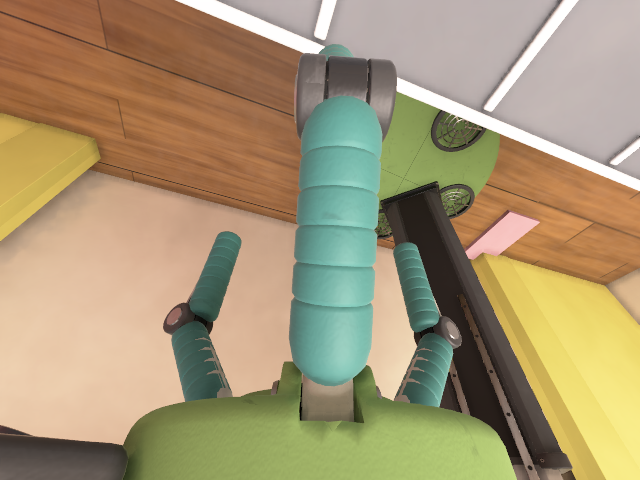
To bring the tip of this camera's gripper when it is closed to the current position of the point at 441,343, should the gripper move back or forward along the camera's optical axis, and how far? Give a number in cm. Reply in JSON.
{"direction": "back", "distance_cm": 2.0}

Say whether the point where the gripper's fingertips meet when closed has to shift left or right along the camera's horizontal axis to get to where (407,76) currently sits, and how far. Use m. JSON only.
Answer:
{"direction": "right", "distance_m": 0.045}

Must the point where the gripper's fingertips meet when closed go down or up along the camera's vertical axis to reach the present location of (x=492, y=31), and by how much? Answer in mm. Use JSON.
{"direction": "up", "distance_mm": 81}

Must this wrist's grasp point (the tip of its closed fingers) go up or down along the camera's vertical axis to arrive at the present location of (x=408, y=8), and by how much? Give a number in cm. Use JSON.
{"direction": "up", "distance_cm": 8.8}

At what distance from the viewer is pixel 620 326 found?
1.279 m

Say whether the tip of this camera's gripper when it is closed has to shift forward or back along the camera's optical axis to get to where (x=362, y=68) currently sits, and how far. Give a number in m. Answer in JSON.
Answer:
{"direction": "back", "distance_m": 0.089}

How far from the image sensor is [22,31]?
0.735 meters

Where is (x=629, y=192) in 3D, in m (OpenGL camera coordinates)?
(1.253, 0.192, -1.064)

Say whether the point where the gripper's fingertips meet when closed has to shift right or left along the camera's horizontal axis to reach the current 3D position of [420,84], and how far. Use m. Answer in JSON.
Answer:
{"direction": "right", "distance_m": 0.053}

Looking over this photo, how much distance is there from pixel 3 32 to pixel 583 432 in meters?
2.059

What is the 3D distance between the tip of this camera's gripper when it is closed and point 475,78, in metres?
0.106

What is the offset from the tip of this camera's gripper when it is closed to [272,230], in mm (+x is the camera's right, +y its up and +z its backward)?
(-210, 24, -1024)

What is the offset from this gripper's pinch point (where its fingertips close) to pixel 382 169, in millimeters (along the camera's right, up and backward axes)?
(177, 183, -619)

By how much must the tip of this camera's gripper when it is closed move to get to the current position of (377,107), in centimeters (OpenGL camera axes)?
(0.8, 0.3, 8.8)

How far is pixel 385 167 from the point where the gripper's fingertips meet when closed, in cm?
66.8

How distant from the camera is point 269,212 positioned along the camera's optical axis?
1.185 m

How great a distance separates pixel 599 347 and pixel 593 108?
4.954ft

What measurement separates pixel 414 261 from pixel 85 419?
822 mm

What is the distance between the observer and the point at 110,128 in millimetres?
927

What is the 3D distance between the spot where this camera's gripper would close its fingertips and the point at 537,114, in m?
0.137
